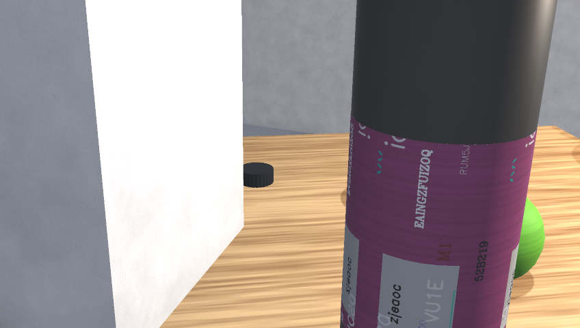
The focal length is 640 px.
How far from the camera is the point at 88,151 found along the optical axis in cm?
31.7

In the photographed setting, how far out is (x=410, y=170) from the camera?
10.95 inches

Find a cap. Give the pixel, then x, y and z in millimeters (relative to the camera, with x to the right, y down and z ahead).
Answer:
(258, 175), at (-31, 11, 619)

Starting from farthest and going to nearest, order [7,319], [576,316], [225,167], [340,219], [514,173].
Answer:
[340,219]
[225,167]
[576,316]
[7,319]
[514,173]

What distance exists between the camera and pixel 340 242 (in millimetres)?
517

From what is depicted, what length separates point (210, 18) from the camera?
1.395 ft

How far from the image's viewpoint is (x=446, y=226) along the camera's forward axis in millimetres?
282

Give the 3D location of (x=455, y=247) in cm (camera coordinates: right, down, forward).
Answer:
(7.4, 3.8, 28.5)

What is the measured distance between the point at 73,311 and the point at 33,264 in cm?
3.4

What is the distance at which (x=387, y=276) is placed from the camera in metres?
0.301

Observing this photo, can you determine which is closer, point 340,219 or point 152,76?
point 152,76

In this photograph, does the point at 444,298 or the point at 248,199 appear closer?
the point at 444,298

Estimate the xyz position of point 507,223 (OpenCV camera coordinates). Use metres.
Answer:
(0.100, 0.027, 0.291)

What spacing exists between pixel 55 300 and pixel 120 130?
106 millimetres

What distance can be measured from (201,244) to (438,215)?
0.220 meters

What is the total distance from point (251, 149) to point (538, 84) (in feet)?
1.575

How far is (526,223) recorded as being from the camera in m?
0.430

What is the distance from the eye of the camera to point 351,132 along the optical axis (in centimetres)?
30.9
